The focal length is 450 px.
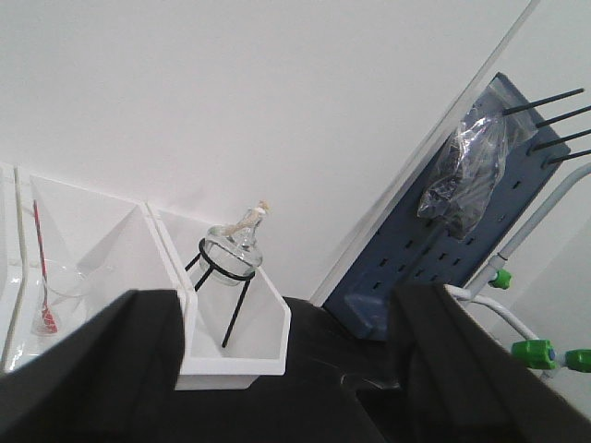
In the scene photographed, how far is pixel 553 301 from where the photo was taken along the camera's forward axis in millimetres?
1354

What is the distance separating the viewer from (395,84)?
2.349ft

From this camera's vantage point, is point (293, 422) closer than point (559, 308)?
Yes

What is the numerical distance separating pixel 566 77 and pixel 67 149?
2.979 ft

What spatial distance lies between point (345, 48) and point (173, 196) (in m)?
0.318

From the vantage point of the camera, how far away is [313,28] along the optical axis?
59.4 cm

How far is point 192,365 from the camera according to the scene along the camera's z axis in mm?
478

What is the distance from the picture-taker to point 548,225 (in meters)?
1.249

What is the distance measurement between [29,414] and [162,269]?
1.504 ft

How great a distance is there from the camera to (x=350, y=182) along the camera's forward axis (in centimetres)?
79.2

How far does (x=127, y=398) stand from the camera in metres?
0.078

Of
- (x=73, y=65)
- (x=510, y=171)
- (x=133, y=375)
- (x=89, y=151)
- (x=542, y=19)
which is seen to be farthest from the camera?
(x=510, y=171)

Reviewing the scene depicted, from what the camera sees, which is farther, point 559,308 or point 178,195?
point 559,308

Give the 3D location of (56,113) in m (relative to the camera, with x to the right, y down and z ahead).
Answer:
(-0.246, -0.103, 0.506)

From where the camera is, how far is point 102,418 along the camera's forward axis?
0.237ft

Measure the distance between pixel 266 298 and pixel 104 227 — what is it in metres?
0.229

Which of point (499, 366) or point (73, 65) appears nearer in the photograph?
point (499, 366)

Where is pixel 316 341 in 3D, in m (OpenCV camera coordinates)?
(0.064, 0.238, 0.802)

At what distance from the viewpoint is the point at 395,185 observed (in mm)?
848

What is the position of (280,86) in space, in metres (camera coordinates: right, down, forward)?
(0.000, -0.165, 0.620)

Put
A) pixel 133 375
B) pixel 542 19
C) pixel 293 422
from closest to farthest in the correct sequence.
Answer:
pixel 133 375
pixel 293 422
pixel 542 19

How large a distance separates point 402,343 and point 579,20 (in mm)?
963

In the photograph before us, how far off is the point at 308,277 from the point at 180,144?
1.342ft
